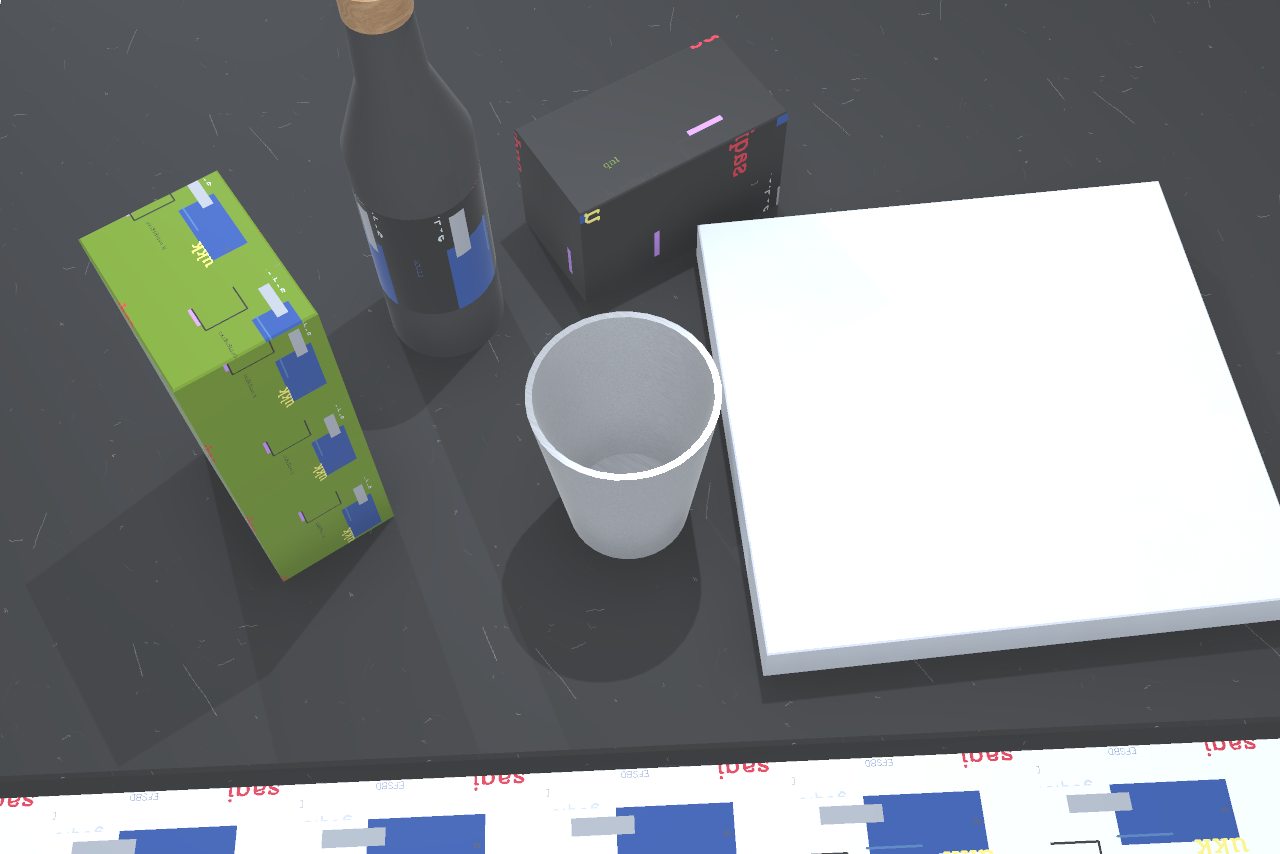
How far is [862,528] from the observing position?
652mm

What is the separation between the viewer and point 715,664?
25.58 inches

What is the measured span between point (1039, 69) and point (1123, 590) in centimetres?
34.6

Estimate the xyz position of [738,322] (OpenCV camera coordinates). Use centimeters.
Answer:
(5.0, -5.3, 71.0)

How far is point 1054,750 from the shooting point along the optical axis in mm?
1465

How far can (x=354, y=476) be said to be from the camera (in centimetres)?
64.0

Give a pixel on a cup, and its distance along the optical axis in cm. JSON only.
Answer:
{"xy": [624, 424], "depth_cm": 68.2}

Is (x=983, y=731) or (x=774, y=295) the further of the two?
(x=774, y=295)

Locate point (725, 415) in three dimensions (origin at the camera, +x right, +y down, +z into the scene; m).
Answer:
(0.042, -0.006, 0.698)

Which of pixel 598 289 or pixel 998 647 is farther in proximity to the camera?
pixel 598 289

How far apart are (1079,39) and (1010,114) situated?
7.6 centimetres

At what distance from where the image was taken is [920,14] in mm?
854

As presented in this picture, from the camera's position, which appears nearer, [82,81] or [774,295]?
[774,295]

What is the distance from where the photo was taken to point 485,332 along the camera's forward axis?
2.406ft

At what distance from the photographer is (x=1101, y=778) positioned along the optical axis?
1450mm

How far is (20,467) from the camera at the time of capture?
707 mm

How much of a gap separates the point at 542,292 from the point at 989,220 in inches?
9.44

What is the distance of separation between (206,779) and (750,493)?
0.282 meters
